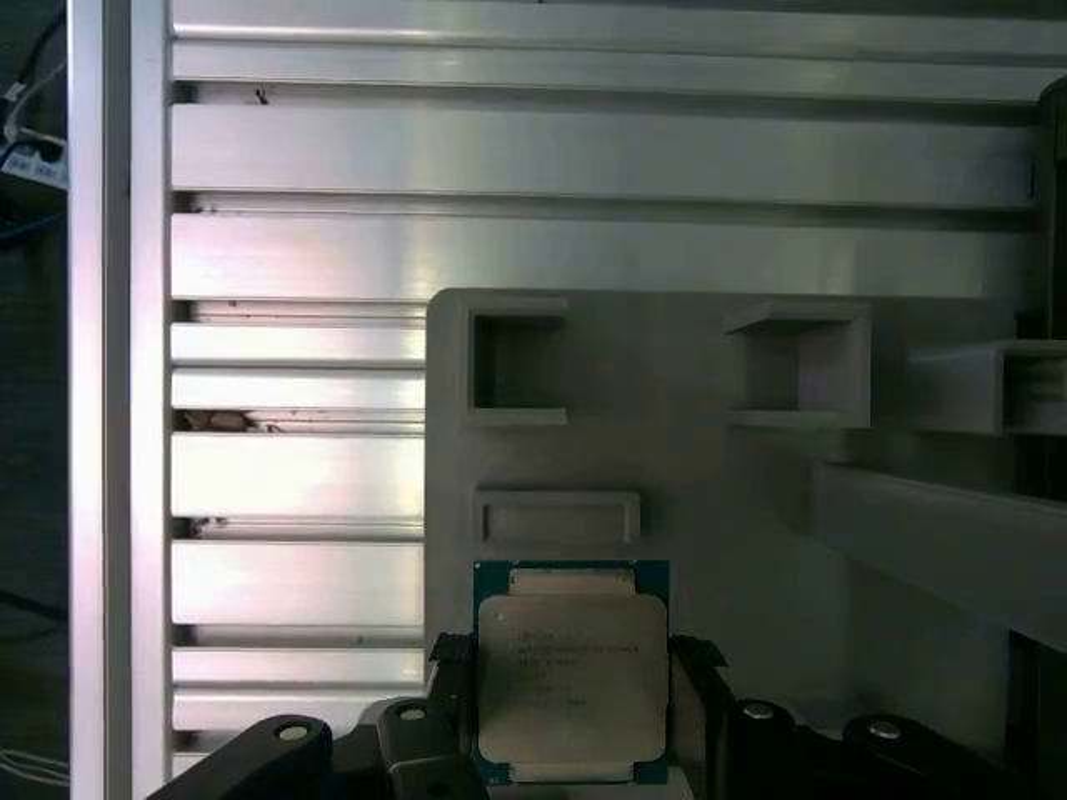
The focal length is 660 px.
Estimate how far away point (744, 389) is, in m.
0.237
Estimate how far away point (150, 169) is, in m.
0.234
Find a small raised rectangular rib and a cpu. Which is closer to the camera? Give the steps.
Small raised rectangular rib: pixel (557, 515), depth ≈ 22.8 cm
Cpu: pixel (571, 667), depth ≈ 14.2 cm
Depths: 14.2 < 22.8
Closer to the camera: cpu
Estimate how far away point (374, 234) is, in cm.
23.8
